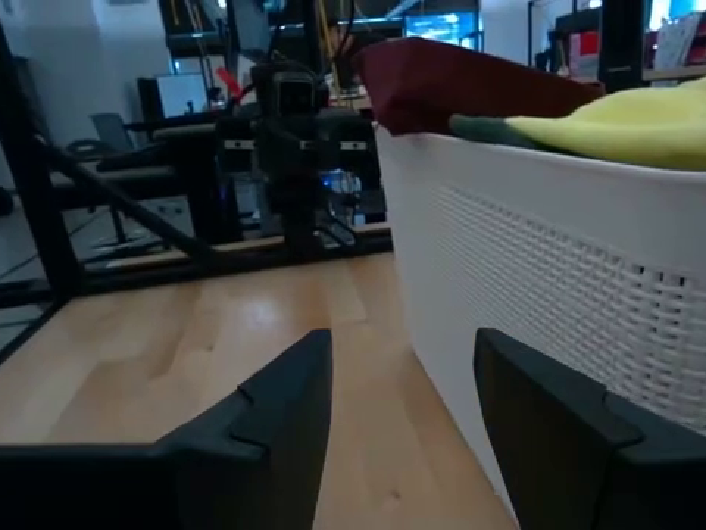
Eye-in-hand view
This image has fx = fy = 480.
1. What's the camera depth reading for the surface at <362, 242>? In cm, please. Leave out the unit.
78.6
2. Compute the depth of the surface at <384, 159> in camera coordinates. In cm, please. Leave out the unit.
36.2
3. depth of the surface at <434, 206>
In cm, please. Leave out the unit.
28.4
